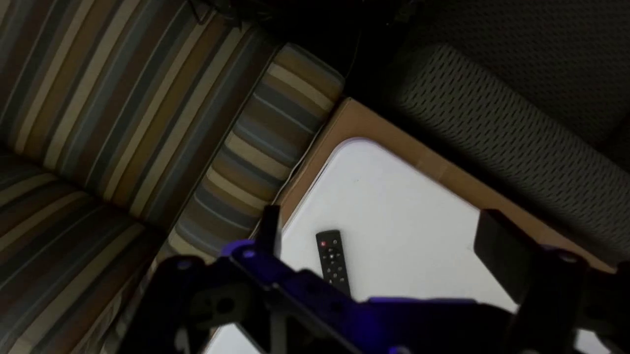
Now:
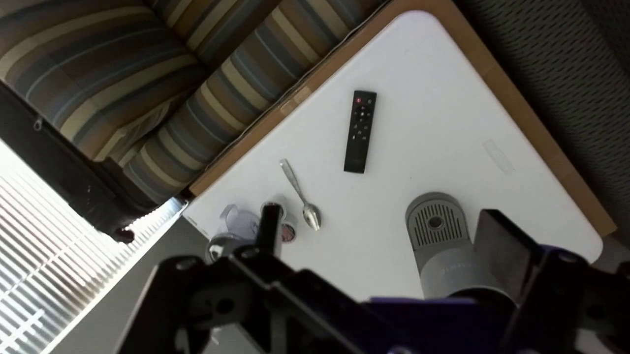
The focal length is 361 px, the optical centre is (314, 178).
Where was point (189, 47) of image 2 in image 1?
[133, 215]
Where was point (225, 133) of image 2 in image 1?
hidden
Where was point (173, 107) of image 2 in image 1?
[126, 297]
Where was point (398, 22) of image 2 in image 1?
[338, 156]
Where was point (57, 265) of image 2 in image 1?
out of view
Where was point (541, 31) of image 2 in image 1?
[479, 120]
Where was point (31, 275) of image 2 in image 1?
out of view
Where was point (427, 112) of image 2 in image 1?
[397, 232]
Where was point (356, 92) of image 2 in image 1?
[318, 236]
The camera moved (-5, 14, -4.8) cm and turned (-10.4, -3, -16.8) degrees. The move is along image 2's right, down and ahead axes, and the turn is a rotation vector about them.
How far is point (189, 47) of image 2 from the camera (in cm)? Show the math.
Match in image 1: (133, 215)
Lens distortion: small
Corrected for the turn = (133, 215) rotated by (10.4, 3, 16.8) degrees = (161, 100)
Parallax in y = 100 - 47 = 53 px
Pixels from centre = 100 - 178 = -78 px
Depth = (focal length * move down - pixels from centre * move ahead) / parallax = (361 * 14 - (-78) * (-4.8)) / 53 = (5054 - 374.4) / 53 = 4679.6 / 53 = 88.3 cm
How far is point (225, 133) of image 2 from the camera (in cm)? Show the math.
Match in image 1: hidden, so can't triangulate
Depth ~ 74.6 cm
